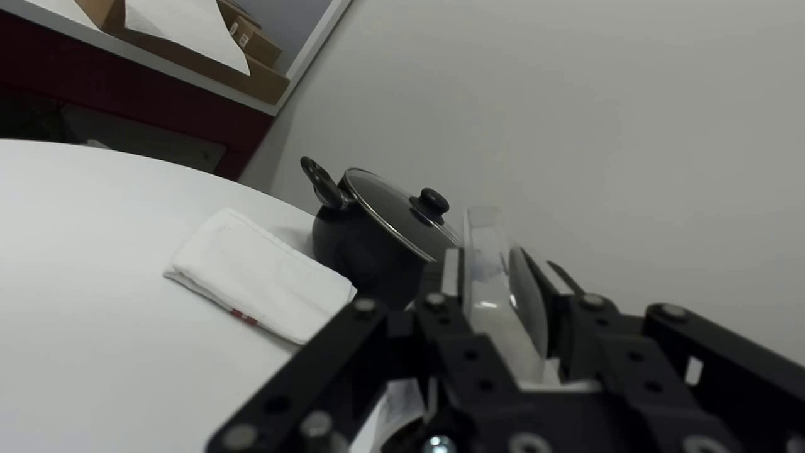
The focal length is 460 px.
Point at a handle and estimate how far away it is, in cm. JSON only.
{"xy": [328, 192], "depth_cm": 52.6}
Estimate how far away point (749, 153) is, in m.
0.72
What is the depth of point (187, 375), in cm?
33.0
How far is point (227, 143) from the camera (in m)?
1.15
